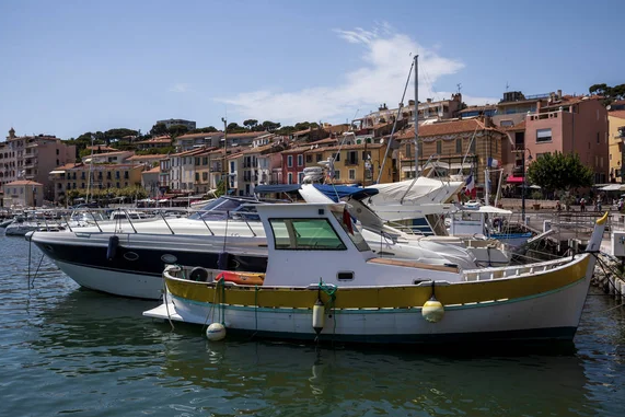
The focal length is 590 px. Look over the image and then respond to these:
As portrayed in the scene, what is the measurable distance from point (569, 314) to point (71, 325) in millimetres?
11280

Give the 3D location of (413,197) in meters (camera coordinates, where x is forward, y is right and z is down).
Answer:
(21.39, 3.66, -0.40)

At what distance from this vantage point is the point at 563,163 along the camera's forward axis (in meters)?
48.0

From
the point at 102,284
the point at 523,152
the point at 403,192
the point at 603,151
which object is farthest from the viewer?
the point at 603,151

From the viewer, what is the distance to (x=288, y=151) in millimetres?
71102

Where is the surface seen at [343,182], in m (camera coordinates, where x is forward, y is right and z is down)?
(65.42, 3.41, -2.92)

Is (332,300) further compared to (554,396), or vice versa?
(332,300)

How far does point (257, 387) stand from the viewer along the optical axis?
9884mm

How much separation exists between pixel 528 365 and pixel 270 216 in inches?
226

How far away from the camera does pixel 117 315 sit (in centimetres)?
1527

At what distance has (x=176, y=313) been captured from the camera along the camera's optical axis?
13.4 m

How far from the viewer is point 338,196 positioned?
16.0 metres

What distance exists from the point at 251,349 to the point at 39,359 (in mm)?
4114

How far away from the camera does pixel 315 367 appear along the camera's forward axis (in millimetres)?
10795

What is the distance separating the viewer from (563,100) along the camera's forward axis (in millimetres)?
72477

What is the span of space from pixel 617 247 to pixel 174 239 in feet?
42.6

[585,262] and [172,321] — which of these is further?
[172,321]

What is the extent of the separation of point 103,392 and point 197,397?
1623 mm

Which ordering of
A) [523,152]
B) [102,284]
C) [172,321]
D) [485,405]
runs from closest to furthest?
1. [485,405]
2. [172,321]
3. [102,284]
4. [523,152]

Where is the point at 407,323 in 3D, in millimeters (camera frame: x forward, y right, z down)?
(11201, 1812, 2186)

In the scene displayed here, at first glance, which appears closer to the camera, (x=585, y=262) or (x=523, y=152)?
(x=585, y=262)

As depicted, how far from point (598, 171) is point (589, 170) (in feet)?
36.9

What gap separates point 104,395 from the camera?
9.60m
